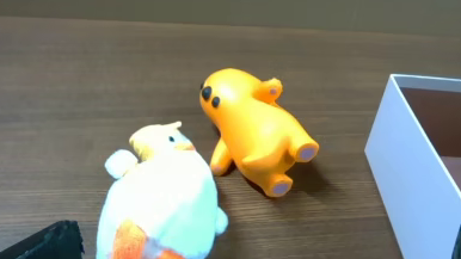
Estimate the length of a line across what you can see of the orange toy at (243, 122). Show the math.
True size ≈ 13.0 cm
Endpoints: (214, 73), (286, 192)
Apparent size = √((286 − 214)² + (192 − 73)²) = 139 px
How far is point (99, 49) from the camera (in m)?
0.506
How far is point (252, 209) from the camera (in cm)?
31.7
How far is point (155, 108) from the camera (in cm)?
41.6
